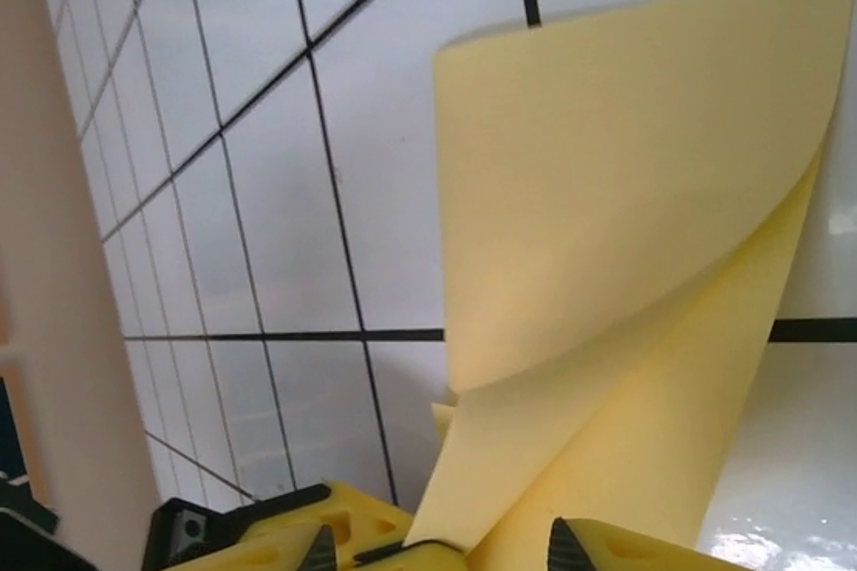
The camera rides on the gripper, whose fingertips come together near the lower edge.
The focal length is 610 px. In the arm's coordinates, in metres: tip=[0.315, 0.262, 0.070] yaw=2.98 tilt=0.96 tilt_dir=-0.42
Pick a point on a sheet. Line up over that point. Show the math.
Sheet: at (614, 260)
Going straight down, the gripper lands at: (665, 450)
Gap right in the picture ≈ -0.015 m
Gap up in the picture ≈ 0.038 m
Picture right, in the arm's axes = (cos(yaw), sin(yaw)) = (cos(2.98), sin(2.98)) = (-0.987, 0.161)
Picture up, in the arm's axes = (-sin(yaw), cos(yaw)) = (-0.161, -0.987)
Move = gap right × picture right + gap up × picture up = -0.015 × (-0.987, 0.161) + 0.038 × (-0.161, -0.987) = (0.009, -0.040) m
New position = tip + move = (0.315, 0.262) + (0.009, -0.040) = (0.324, 0.222) m
Length of the move = √(0.009² + (-0.040)²) = 0.041 m
Already lined up (within 0.02 m)? 0.041 ≥ 0.02, so no
